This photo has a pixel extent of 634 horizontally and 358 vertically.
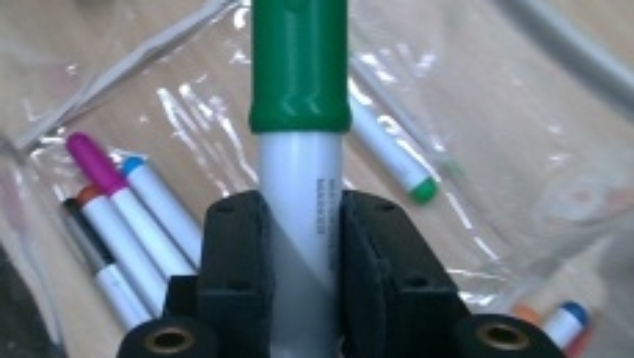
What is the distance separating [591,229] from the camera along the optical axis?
34.2cm

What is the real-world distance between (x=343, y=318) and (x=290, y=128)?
0.037 metres

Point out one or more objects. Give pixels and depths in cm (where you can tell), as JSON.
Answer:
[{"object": "pouch", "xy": [246, 117]}, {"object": "green-capped marker", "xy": [299, 20], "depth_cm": 10.6}]

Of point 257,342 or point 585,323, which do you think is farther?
point 585,323

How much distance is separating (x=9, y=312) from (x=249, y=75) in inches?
7.74

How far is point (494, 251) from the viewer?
33.6 centimetres

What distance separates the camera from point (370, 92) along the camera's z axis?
14.15 inches

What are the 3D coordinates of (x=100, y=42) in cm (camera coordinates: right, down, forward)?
(-13.4, -8.5, 36.0)

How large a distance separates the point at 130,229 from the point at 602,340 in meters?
0.253

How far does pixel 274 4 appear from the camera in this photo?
0.351 ft

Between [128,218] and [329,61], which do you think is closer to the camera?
[329,61]

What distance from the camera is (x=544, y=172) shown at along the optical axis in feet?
1.152

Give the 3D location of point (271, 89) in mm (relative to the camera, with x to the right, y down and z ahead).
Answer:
(-9, -16, 109)

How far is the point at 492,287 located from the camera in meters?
0.329

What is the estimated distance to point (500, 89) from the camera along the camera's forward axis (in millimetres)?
365

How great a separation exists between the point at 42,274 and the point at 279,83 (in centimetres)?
26.5

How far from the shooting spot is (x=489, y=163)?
0.350 metres

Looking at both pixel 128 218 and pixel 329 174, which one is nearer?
pixel 329 174
